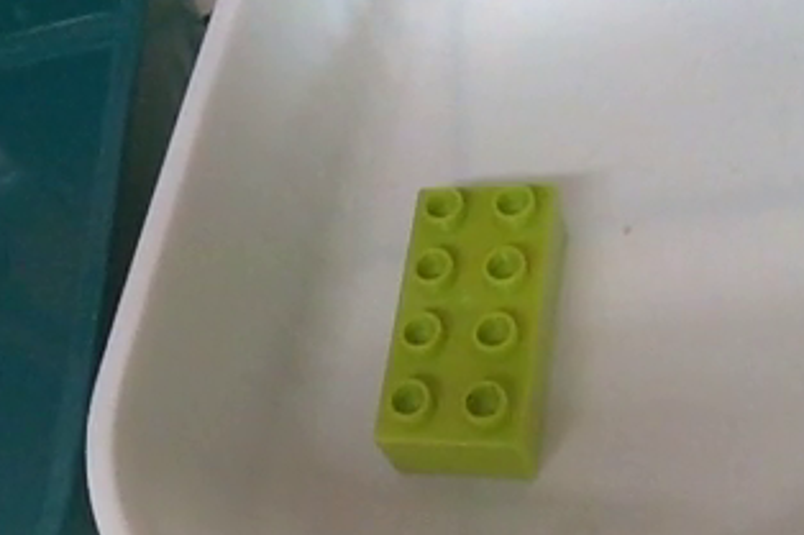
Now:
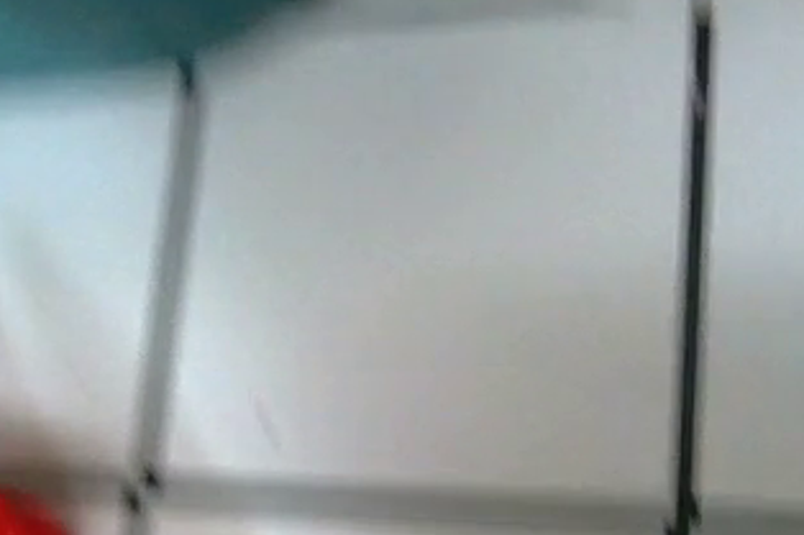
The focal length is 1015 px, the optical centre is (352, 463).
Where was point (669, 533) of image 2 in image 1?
out of view
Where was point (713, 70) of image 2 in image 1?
out of view
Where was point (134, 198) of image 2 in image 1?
out of view
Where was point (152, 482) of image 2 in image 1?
out of view
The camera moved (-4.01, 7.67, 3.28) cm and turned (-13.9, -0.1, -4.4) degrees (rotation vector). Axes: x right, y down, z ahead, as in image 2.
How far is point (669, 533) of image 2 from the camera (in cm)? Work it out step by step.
Same point in image 1: out of view, so can't triangulate
Depth by eye ≈ 16.8 cm
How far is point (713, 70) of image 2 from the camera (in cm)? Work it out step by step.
Same point in image 1: out of view, so can't triangulate
Depth by eye ≈ 17.9 cm
